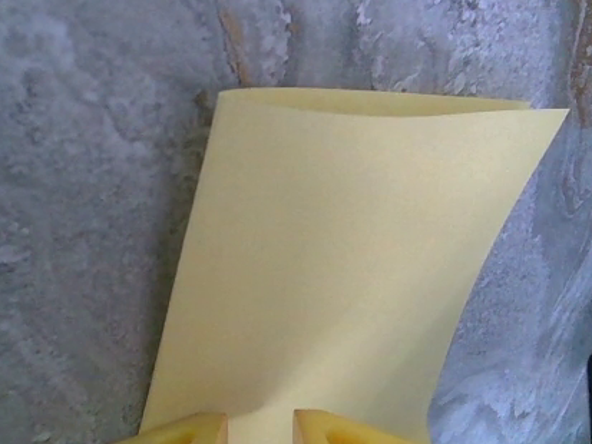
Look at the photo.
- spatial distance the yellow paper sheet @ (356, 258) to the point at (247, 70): 0.042 m
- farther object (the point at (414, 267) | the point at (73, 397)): The point at (414, 267)
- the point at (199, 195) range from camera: 0.070 m
